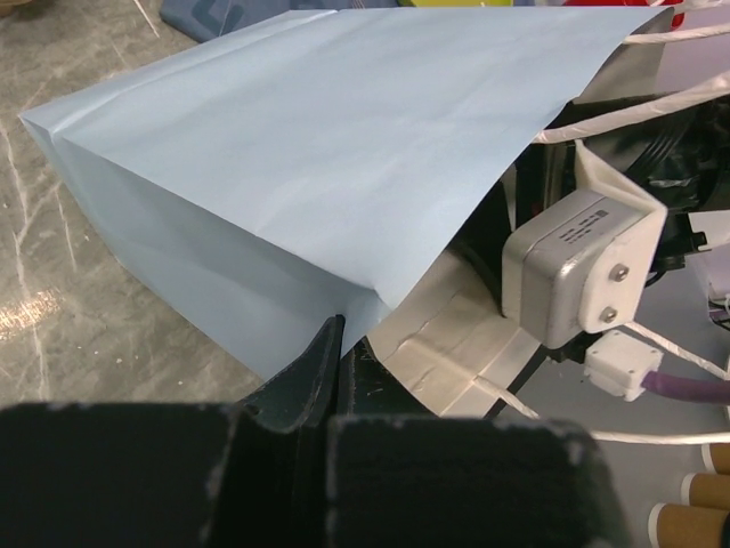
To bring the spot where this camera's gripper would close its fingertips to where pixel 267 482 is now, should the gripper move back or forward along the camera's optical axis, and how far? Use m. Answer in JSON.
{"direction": "back", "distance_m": 0.102}

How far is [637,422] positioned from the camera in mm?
582

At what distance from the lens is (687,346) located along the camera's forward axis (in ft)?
2.238

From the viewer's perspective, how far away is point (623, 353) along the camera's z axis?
15.1cm

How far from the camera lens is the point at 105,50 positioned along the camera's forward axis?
1.118 ft

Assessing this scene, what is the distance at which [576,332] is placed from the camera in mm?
152

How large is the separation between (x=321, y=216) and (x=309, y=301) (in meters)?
0.027

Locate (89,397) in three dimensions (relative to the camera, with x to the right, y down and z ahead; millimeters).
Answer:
(-185, 82, 299)

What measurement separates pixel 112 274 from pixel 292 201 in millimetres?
238

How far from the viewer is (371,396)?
8.4cm

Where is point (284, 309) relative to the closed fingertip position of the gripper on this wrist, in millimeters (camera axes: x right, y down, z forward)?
(-21, -6, 4)

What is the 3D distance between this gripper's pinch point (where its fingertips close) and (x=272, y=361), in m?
0.045

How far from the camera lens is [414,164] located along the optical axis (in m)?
0.142

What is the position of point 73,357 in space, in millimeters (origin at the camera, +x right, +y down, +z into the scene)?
(-195, 55, 298)

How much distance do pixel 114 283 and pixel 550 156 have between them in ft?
0.963

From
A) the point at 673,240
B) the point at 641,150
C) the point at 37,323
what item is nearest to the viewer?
the point at 641,150

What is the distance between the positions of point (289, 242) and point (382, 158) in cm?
4.4

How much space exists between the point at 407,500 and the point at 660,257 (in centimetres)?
53.5

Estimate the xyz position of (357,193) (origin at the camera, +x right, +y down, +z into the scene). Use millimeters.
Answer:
(-2, -26, 138)

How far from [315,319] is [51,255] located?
9.97 inches

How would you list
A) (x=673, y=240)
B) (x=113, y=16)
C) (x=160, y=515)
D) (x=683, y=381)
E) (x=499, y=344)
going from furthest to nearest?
(x=673, y=240)
(x=113, y=16)
(x=499, y=344)
(x=683, y=381)
(x=160, y=515)

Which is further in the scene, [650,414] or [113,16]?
[650,414]

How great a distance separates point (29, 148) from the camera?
1.002ft

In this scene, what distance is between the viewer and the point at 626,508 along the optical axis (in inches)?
21.62

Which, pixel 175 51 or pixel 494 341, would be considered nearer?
pixel 494 341

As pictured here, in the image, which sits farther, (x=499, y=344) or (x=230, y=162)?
(x=499, y=344)

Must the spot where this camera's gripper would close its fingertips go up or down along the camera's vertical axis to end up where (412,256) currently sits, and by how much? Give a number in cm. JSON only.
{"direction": "up", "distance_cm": 2.3}
